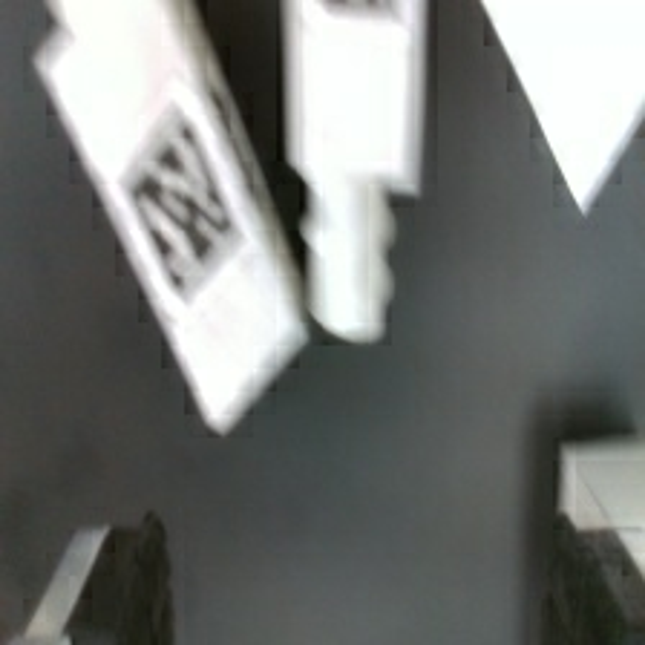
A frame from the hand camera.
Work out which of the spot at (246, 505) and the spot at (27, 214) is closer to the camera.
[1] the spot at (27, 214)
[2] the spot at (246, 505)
1
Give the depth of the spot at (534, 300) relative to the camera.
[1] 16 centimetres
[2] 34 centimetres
1
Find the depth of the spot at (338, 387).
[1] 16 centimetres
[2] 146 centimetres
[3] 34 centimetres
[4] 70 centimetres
1
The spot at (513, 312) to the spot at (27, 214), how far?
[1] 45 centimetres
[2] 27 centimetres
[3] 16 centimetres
3
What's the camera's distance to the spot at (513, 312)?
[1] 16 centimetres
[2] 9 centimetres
1
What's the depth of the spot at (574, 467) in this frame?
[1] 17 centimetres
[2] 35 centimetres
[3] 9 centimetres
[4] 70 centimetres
1
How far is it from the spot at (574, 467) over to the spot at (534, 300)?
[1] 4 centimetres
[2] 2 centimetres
1
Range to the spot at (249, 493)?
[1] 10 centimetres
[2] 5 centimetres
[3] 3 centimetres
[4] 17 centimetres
4
